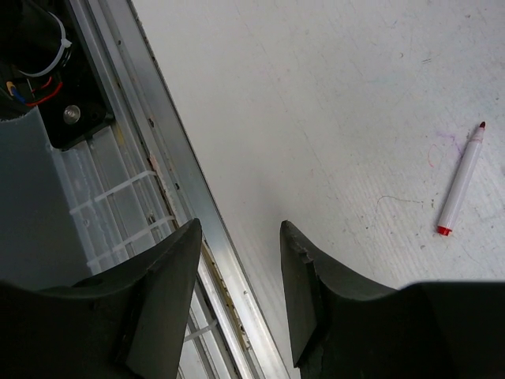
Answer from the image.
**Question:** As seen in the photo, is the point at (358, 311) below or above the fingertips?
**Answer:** Below.

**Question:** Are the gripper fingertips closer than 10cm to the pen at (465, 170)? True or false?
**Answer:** False.

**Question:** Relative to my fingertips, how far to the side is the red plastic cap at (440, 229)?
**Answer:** 14.3cm right.

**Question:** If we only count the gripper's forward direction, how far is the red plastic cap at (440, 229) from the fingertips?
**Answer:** 4.1cm.

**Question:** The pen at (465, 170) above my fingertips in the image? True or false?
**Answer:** True.

